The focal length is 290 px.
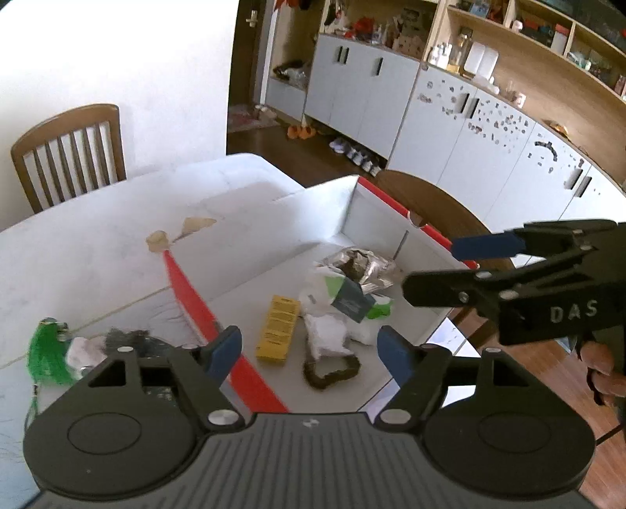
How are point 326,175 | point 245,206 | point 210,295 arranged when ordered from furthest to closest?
point 326,175 > point 245,206 > point 210,295

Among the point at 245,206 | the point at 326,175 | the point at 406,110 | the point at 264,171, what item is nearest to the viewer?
the point at 245,206

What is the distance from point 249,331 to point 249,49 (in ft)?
9.545

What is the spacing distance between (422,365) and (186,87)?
1187 millimetres

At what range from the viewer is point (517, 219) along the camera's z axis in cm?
142.8

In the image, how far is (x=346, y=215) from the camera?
0.441m

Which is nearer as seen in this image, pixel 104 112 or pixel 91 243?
pixel 91 243

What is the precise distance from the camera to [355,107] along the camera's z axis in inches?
74.80

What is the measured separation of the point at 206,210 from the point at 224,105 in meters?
0.840

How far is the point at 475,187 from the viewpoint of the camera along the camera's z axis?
5.073 feet

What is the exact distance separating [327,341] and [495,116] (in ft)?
5.445

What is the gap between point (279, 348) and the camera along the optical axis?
296 mm

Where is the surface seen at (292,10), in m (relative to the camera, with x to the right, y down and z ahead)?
(-0.187, -2.376, 1.995)

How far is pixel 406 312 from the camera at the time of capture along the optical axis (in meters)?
0.370

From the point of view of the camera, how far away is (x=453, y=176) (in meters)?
1.618

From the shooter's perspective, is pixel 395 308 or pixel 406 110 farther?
pixel 406 110

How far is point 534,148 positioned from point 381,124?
1.035 m

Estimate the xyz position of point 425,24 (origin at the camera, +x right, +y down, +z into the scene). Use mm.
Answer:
(802, -1699, 1447)

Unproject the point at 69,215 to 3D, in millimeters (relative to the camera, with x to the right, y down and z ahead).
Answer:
(-430, -85, 384)

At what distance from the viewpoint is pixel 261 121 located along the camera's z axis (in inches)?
99.50

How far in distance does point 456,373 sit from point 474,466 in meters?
0.045

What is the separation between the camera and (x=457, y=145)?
150.8 centimetres

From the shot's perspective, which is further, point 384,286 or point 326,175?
point 326,175
